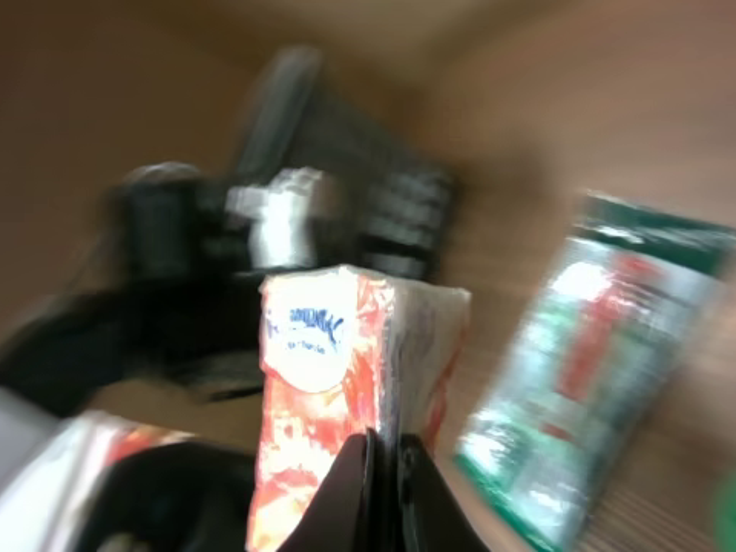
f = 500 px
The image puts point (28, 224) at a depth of 75.0 centimetres.
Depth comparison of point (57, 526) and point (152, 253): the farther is point (57, 526).
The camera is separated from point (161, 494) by 145.2 centimetres.
